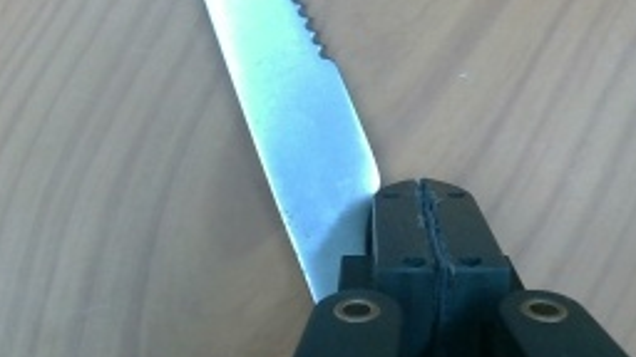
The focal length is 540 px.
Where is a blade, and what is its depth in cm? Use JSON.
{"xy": [311, 145], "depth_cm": 10.4}
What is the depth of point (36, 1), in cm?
10.8
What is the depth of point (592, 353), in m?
0.07
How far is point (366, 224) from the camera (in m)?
0.10
